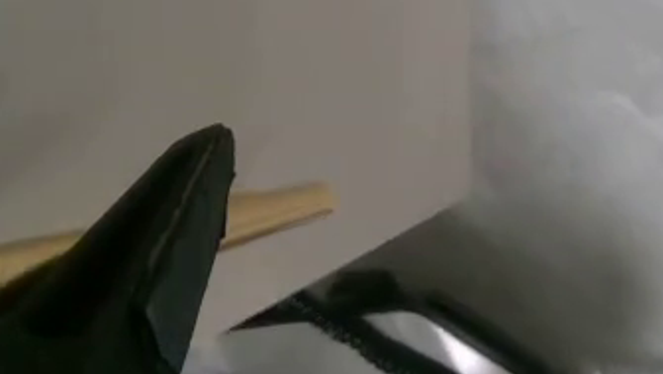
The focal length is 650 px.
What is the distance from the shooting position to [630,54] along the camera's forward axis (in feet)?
2.228

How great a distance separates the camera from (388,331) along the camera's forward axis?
592 millimetres

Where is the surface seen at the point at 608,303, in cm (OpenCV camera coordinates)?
(32.9, 14.0, 73.9)

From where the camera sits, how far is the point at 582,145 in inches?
27.75

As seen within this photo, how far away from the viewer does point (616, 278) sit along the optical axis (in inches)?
28.69

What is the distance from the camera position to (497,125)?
0.738 m

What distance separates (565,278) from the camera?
0.749 m

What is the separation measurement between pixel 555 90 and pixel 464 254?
8.90 inches

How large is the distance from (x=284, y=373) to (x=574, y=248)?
0.360 meters

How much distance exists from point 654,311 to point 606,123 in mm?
232

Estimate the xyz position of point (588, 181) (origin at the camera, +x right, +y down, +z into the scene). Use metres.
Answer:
(0.292, -0.006, 0.708)

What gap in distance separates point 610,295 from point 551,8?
34.4cm

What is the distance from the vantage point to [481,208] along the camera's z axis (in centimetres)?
76.4

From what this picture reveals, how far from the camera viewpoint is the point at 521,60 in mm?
721

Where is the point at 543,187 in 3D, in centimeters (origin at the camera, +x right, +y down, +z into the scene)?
(24.5, 0.0, 72.8)

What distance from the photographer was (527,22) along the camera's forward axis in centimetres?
71.6

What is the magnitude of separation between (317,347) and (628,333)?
38.9 centimetres

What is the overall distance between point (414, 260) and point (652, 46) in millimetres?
376
